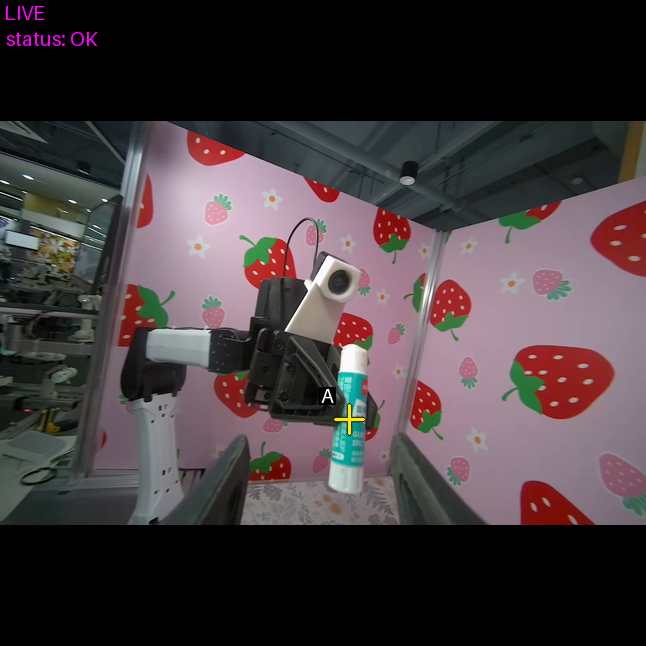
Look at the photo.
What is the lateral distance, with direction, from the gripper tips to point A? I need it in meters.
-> right 0.018 m
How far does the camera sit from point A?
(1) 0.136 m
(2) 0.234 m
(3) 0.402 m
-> (1) 0.136 m
